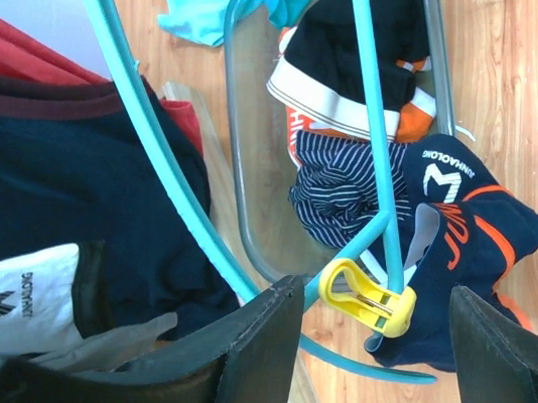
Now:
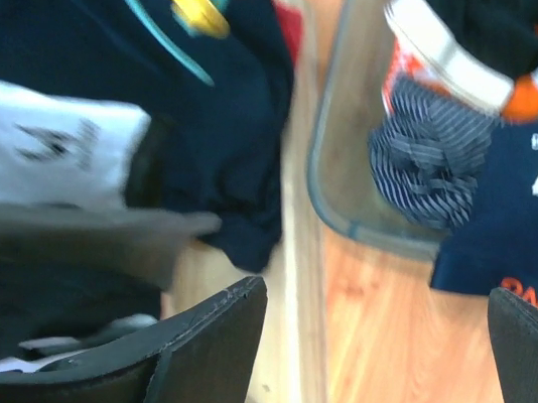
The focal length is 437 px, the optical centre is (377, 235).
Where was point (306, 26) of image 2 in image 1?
[199, 111]
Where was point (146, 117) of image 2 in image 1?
[81, 248]
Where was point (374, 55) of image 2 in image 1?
[270, 120]
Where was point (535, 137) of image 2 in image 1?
[425, 154]
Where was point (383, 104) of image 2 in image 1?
[293, 162]
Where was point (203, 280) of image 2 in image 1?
hidden
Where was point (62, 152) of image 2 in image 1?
[7, 309]
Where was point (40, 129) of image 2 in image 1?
out of view
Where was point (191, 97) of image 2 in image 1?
[111, 210]
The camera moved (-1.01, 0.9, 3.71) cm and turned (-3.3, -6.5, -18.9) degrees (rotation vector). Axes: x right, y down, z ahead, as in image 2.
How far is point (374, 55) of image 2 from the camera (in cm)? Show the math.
Match in image 1: (270, 120)
Lens distortion: small
Corrected for the turn = (270, 120) rotated by (3.3, 6.5, 18.9) degrees = (366, 74)
Shift in y = 74 - 55 = 19 px
Pixels from centre = 74 - 235 = -161 px
Depth = (focal length * move down - pixels from centre * move ahead) / shift = (437 * 0.9 - (-161) * 3.71) / 19 = (393.3 - (-597.31)) / 19 = 990.61 / 19 = 52.1 cm
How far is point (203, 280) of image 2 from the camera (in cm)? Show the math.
Match in image 1: hidden, so can't triangulate
Estimated depth: about 63.5 cm
